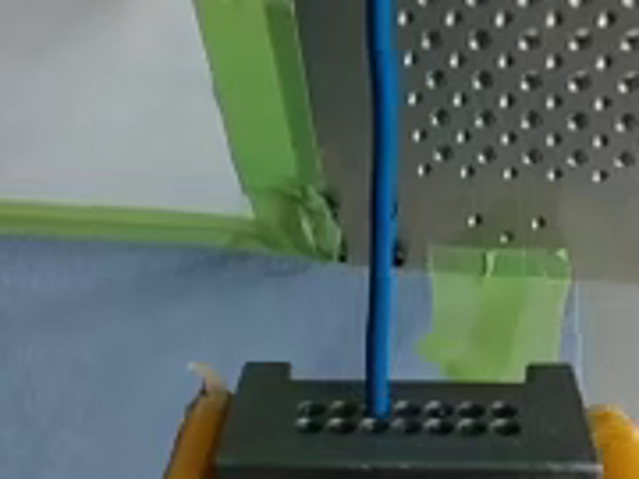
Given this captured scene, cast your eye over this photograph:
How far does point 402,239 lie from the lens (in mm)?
528

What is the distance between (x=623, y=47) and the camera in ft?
1.39

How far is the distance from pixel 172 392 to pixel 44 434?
95 mm

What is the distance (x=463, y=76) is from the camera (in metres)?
0.45

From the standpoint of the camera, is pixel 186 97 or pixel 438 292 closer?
pixel 186 97

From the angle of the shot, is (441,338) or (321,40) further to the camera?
(441,338)

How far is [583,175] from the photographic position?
473 millimetres

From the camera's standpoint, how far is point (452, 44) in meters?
0.44

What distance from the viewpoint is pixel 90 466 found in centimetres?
71.9

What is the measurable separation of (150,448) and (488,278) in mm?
287

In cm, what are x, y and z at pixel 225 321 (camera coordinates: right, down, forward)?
(-5.7, 5.0, 65.2)

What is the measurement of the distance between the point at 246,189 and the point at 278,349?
0.15 meters

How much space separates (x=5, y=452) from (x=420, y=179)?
379 mm

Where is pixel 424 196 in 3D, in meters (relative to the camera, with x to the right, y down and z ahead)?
(0.050, -0.020, 0.504)

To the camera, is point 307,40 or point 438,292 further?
point 438,292

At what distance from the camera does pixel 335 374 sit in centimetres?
66.3

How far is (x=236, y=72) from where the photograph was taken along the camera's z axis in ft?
1.57
